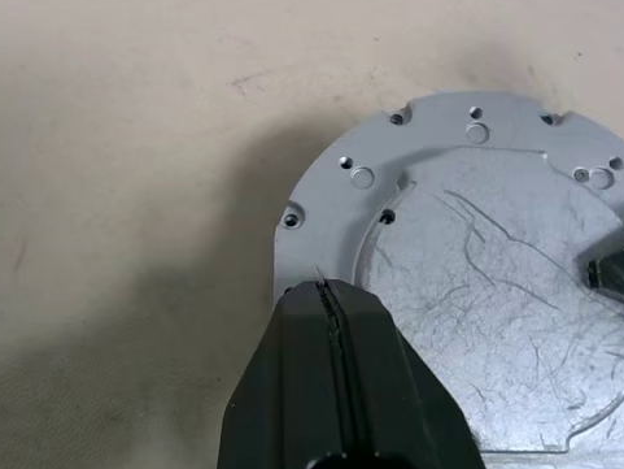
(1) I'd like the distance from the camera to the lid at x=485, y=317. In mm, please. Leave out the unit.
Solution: 100
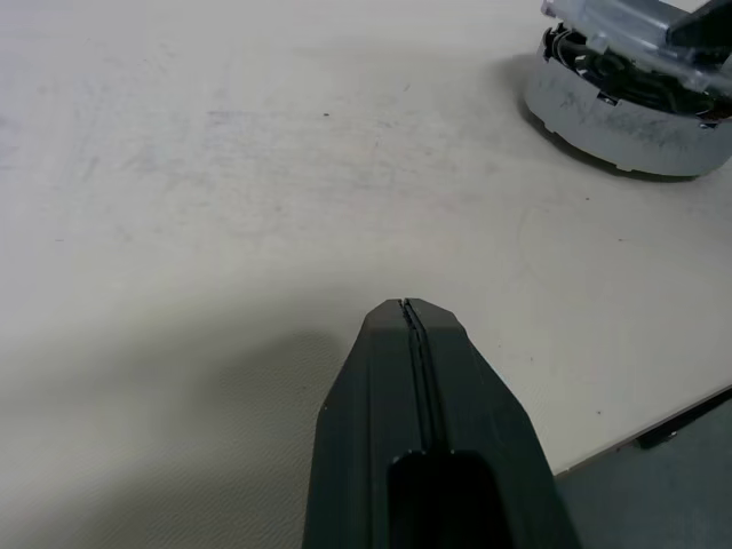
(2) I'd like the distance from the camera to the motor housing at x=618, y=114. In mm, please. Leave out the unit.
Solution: 178
